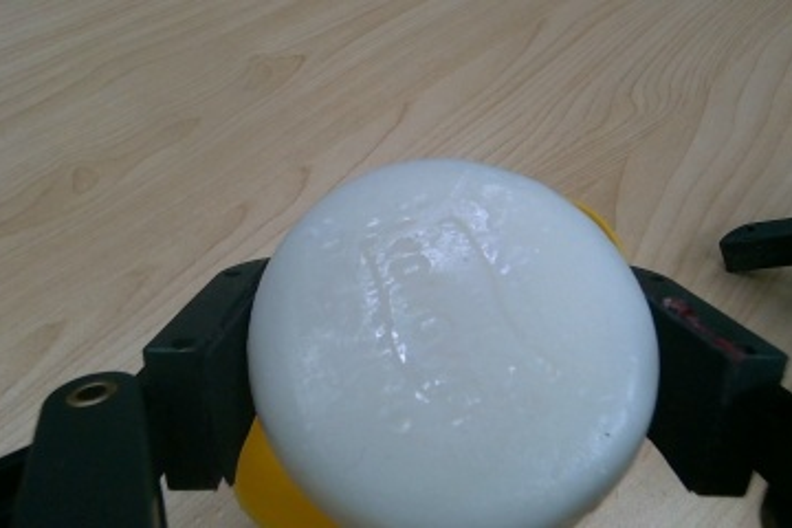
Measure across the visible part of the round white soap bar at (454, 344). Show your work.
Physical span: about 6.2 cm
Opposite edges: (249, 344), (654, 344)
Apparent span = 654 - 249 = 405 px
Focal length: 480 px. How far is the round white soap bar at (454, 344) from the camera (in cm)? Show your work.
Distance from the camera = focal length * physical span / apparent span = 480 * 6.2 / 405 = 7.3 cm
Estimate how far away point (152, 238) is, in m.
0.198
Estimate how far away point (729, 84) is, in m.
0.268
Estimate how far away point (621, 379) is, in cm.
6.7
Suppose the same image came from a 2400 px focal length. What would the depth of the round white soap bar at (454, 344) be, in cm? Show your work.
Distance from the camera = focal length * physical span / apparent span = 2400 * 6.2 / 405 = 36.7 cm
